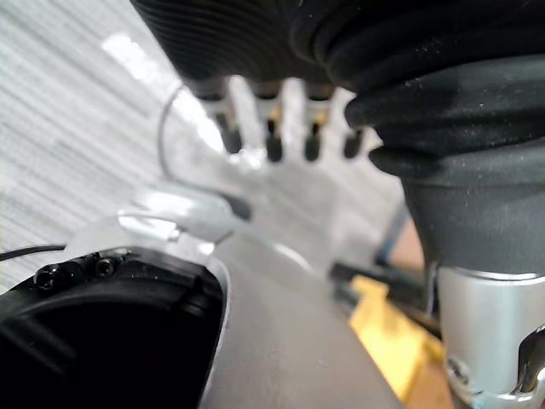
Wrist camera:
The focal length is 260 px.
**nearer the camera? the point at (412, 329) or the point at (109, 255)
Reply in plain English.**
The point at (109, 255) is nearer.

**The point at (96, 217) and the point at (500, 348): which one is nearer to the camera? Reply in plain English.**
The point at (500, 348).

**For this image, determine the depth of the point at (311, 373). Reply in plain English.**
I'd say 8.3 cm.

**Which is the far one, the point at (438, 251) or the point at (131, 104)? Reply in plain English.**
the point at (131, 104)

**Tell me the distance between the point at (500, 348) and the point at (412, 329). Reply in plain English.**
Somewhere around 52.5 cm.

